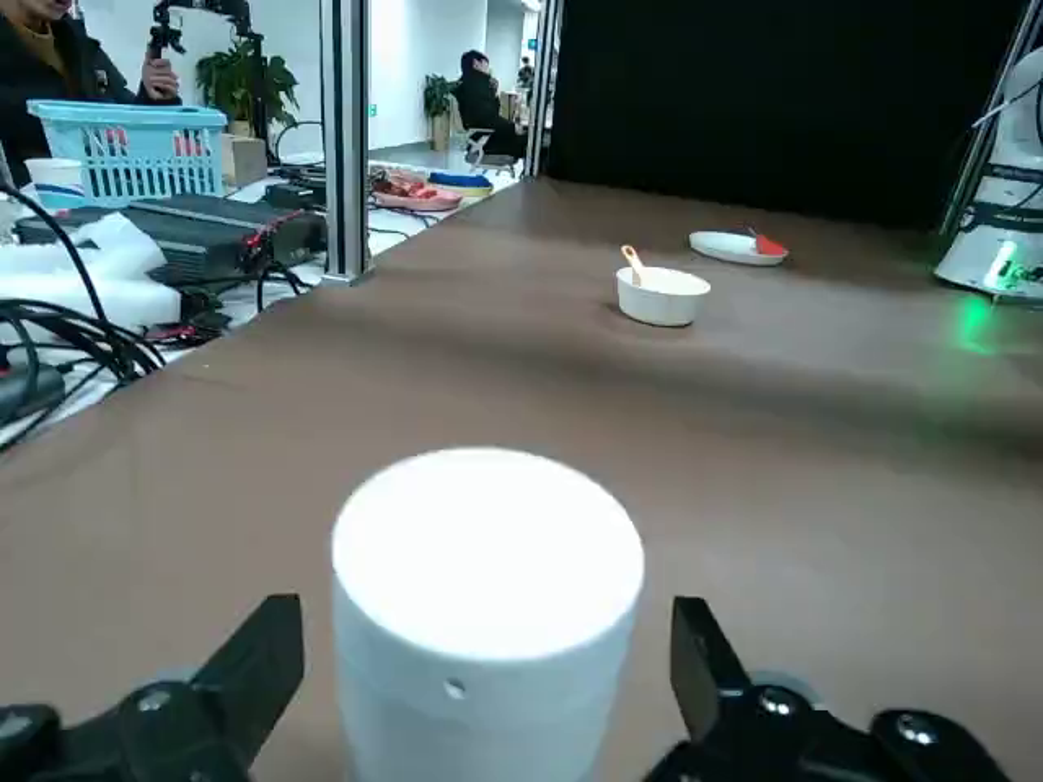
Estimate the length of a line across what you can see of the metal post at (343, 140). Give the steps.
Actual size: about 4.8 cm
Edge pixels: (325, 140), (365, 140)
Size in the image = 365 - 325 = 40 px
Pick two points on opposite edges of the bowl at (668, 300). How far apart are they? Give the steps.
Actual size: about 10.5 cm
Edge pixels: (618, 297), (704, 297)
Size in the image = 704 - 618 = 86 px
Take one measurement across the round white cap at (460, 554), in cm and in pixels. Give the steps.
Actual size: about 5.6 cm
Edge pixels: (333, 554), (642, 554)
Size in the image = 642 - 333 = 309 px
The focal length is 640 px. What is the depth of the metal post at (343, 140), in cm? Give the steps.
Distance = focal length * actual size / size in the image = 640 * 4.8 / 40 = 76.8 cm
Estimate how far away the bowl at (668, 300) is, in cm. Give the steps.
Distance = focal length * actual size / size in the image = 640 * 10.5 / 86 = 78.1 cm
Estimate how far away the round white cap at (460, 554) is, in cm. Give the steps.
Distance = focal length * actual size / size in the image = 640 * 5.6 / 309 = 11.6 cm
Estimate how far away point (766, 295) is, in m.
0.953
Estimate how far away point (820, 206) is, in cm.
175.1
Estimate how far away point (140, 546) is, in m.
0.357
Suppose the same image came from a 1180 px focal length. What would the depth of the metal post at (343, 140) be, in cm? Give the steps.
Distance = focal length * actual size / size in the image = 1180 * 4.8 / 40 = 141.6 cm
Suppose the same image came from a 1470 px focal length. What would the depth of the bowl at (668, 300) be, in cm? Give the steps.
Distance = focal length * actual size / size in the image = 1470 * 10.5 / 86 = 179.5 cm
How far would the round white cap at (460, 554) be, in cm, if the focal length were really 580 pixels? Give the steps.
Distance = focal length * actual size / size in the image = 580 * 5.6 / 309 = 10.5 cm
